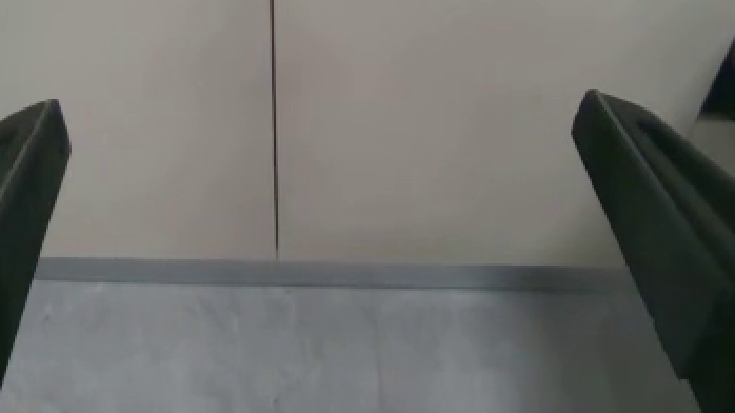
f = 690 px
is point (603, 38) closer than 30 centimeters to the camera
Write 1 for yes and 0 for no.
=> 0
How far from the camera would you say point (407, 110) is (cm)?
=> 65.2 centimeters
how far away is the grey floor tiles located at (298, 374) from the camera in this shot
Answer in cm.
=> 80.9 centimeters
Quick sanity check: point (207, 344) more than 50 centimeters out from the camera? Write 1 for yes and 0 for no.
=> 1
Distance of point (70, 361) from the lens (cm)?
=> 78.7 centimeters
